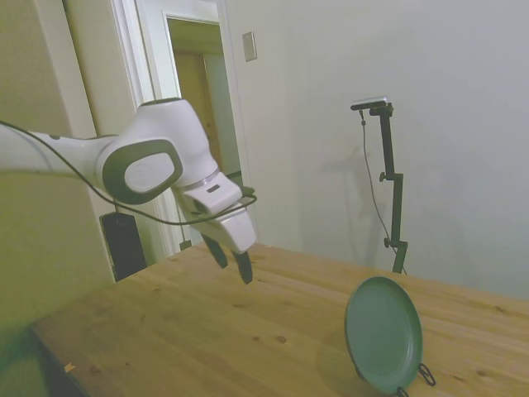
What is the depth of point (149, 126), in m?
0.475
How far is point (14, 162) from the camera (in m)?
0.445
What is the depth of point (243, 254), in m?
0.589
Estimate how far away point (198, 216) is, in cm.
61.1
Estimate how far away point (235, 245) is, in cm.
52.8
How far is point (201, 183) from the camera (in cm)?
52.9
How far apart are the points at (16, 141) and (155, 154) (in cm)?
18.6
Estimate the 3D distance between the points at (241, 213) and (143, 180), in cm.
15.8
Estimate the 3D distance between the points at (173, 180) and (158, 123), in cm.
8.6
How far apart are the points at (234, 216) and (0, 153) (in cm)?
31.7
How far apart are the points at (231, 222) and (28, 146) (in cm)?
30.8
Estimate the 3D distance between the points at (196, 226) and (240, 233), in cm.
15.5
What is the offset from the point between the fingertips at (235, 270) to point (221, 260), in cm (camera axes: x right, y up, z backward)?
-3.0, 1.4, -2.5
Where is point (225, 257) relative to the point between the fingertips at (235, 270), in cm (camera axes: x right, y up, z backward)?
-2.4, 2.0, -2.8
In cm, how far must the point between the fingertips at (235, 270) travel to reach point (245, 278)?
4.9
